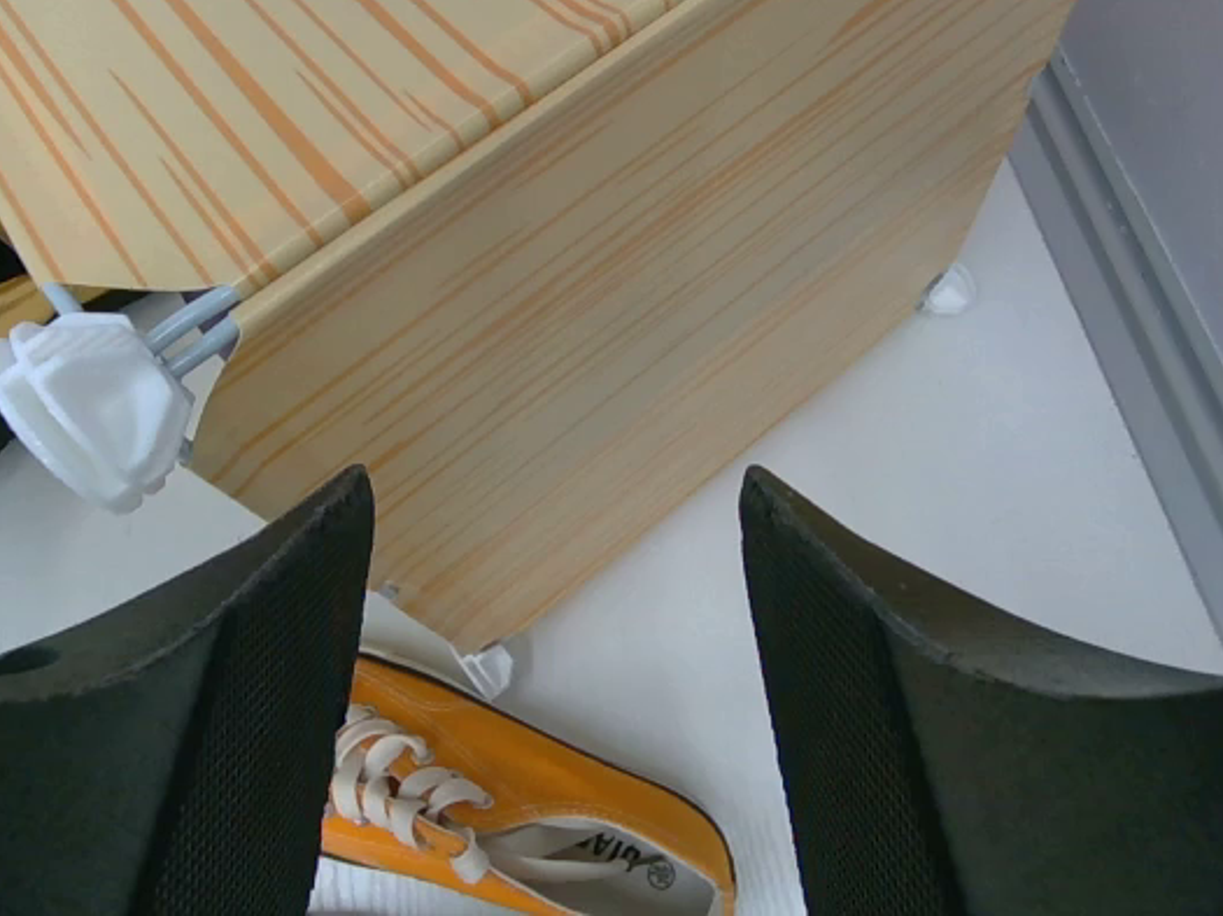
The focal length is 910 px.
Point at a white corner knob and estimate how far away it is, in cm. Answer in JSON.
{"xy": [89, 409], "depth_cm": 13.8}
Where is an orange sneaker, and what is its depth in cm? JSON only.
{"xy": [522, 833], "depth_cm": 35.7}
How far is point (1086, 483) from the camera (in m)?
0.432
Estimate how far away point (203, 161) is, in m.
0.171
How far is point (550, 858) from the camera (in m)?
0.358
